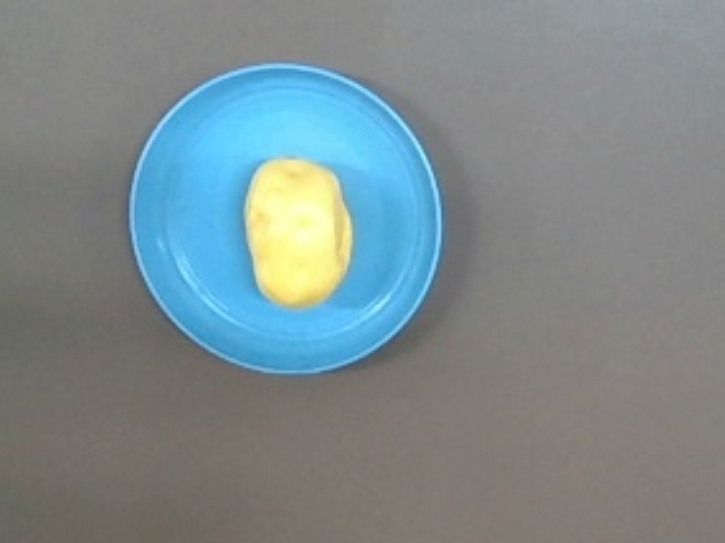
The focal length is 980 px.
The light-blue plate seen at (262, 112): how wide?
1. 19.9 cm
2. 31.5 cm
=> 1
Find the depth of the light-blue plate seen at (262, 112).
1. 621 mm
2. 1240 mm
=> 1
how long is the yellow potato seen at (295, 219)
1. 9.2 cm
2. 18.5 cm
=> 1
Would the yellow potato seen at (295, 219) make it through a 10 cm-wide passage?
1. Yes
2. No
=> 1
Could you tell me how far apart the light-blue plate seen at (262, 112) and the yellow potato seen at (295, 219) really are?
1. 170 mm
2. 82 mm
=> 2
